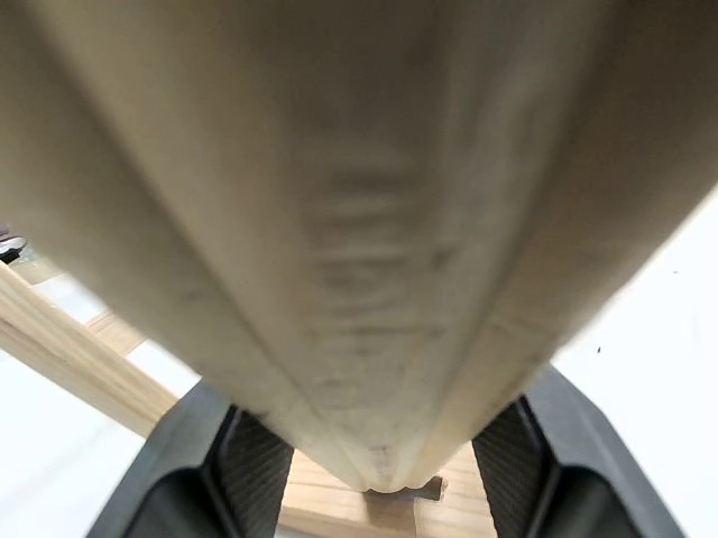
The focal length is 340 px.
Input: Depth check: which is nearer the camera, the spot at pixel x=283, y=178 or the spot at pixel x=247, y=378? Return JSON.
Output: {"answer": "spot at pixel x=283, y=178"}
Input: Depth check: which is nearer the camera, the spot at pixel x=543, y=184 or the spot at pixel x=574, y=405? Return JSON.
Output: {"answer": "spot at pixel x=543, y=184"}
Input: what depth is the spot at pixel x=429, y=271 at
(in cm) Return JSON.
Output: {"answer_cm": 4.3}
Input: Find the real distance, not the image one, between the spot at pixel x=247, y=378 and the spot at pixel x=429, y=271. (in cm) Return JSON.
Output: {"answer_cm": 3.6}
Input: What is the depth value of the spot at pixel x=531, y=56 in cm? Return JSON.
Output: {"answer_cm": 3.2}
